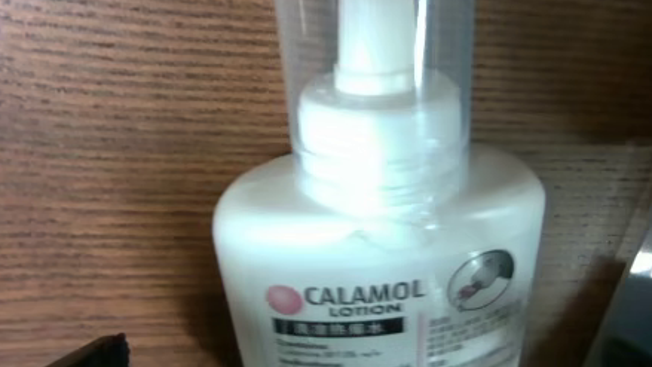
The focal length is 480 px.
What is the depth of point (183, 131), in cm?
9.8
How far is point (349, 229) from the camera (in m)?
0.080
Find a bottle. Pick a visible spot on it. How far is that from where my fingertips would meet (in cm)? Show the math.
Where the fingertips would meet: at (360, 360), depth ≈ 9.5 cm
Bottle: at (375, 231), depth ≈ 8.0 cm
Forward = object depth - fingertip depth = 8.0 - 9.5 = -1.5 cm
Right of the fingertips ≈ 0.3 cm
Down from the fingertips ≈ -2.7 cm
Straight-line distance = √(forward² + right² + down²) = √((-1.5)² + 0.3² + (-2.7)²) = 3.1 cm
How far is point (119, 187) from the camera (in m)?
0.101
